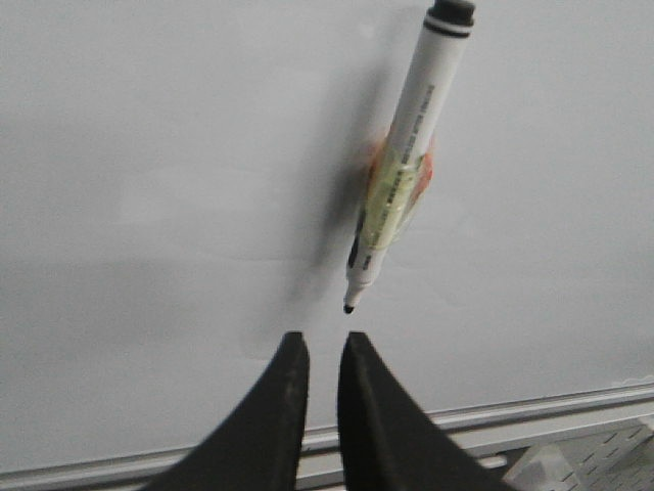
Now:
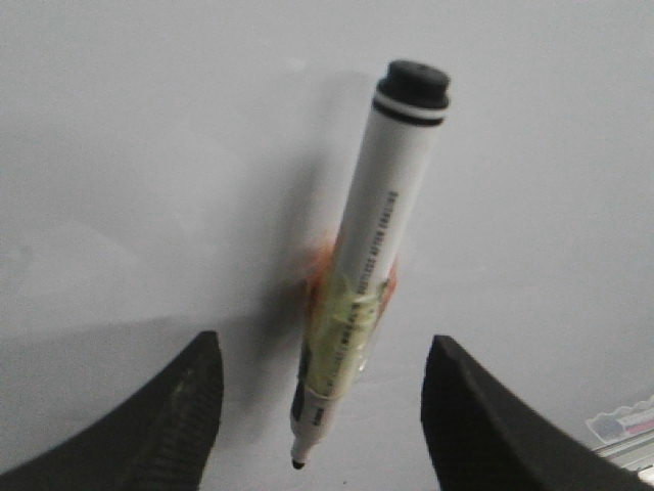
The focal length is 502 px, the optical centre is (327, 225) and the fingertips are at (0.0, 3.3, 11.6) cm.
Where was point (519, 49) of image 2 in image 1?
out of view
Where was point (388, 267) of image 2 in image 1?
[425, 145]
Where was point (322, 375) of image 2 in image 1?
[372, 229]
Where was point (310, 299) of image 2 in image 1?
[368, 175]
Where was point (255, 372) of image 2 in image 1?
[324, 237]
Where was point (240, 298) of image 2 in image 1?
[317, 177]
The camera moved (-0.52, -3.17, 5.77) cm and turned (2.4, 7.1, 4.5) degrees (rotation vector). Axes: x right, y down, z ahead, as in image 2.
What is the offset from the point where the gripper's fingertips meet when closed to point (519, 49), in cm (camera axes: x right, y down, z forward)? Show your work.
In image 1: out of view, so can't triangulate
Depth by eye ~ 13.4 cm
Right of the camera = (x - centre x) * depth / focal length = (519 - 327) * 13.4 / 502 = 5.1 cm
Down from the camera = (y - centre y) * depth / focal length = (49 - 225) * 13.4 / 502 = -4.7 cm
From the fingertips = (right, down, depth) - fingertips = (5.1, -4.7, 13.4) - (0.0, 3.3, 11.6) = (5.1, -8.0, 1.8) cm
Is that point where the fingertips would close? no
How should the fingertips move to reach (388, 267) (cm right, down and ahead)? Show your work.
In image 1: (425, 145)
Lens distortion: small
With the camera's turn undone = (425, 145) rotated by (-2.4, -7.1, -4.5) degrees = (356, 163)
Disparity in y = 163 - 267 = -104 px
Pixels from centre = 163 - 225 = -62 px
Depth = (focal length * move down - pixels from centre * move ahead) / disparity = (502 * (-3.17) - (-62) * 5.77) / (-104) = (-1591.34 - (-357.74)) / (-104) = -1233.6 / (-104) = 11.9 cm
Right of the camera = (x - centre x) * depth / focal length = (388 - 327) * 11.9 / 502 = 1.4 cm
Down from the camera = (y - centre y) * depth / focal length = (267 - 225) * 11.9 / 502 = 1.0 cm
From the fingertips = (right, down, depth) - fingertips = (1.4, 1.0, 11.9) - (0.0, 3.3, 11.6) = (1.4, -2.3, 0.3) cm
Is that point where the fingertips would close? no
